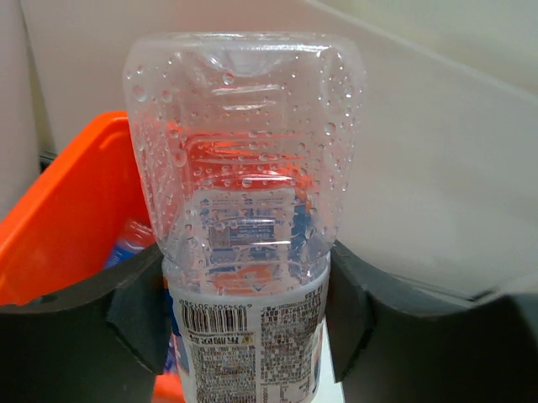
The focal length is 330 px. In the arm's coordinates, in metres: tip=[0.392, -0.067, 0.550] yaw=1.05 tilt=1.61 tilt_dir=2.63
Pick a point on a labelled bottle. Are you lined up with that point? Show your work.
Labelled bottle: at (244, 119)
Going straight down, the gripper lands at: (250, 241)
Offset right in the picture ~ -0.020 m
Offset up in the picture ~ 0.006 m
Picture right, in the arm's axes = (cos(yaw), sin(yaw)) = (cos(1.05), sin(1.05)) = (0.498, 0.867)
Picture up, in the arm's axes = (-sin(yaw), cos(yaw)) = (-0.867, 0.498)
Move = offset right * picture right + offset up * picture up = -0.020 * (0.498, 0.867) + 0.006 * (-0.867, 0.498) = (-0.015, -0.014) m
Target = tip + move = (0.392, -0.067) + (-0.015, -0.014) = (0.377, -0.081) m
Length of the move = sqrt((-0.015)**2 + (-0.014)**2) = 0.021 m
Lined up (within 0.02 m)? 0.021 >= 0.02, so no
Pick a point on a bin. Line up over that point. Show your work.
Bin: at (59, 234)
Going straight down, the gripper lands at: (250, 241)
Offset right in the picture ~ -0.143 m
Offset up in the picture ~ 0.113 m
Picture right, in the arm's axes = (cos(yaw), sin(yaw)) = (cos(1.05), sin(1.05)) = (0.498, 0.867)
Picture up, in the arm's axes = (-sin(yaw), cos(yaw)) = (-0.867, 0.498)
Move = offset right * picture right + offset up * picture up = -0.143 * (0.498, 0.867) + 0.113 * (-0.867, 0.498) = (-0.169, -0.068) m
Target = tip + move = (0.392, -0.067) + (-0.169, -0.068) = (0.223, -0.135) m
Length of the move = sqrt((-0.169)**2 + (-0.068)**2) = 0.182 m
Lined up to begin with (within 0.02 m)? 0.182 >= 0.02, so no
